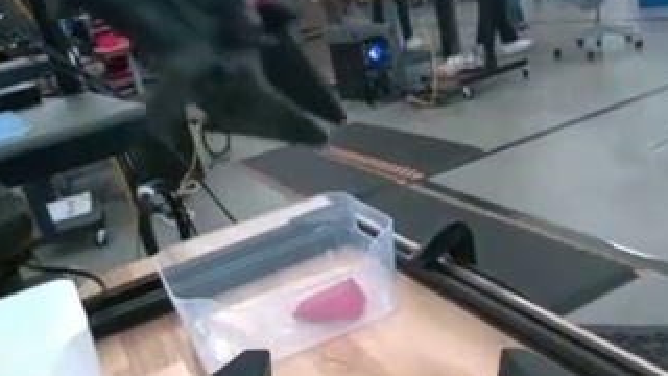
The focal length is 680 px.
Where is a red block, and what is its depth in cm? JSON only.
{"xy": [322, 303], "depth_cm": 57.5}
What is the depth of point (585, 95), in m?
4.307
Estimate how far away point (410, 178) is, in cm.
355.0
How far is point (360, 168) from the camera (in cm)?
386.6
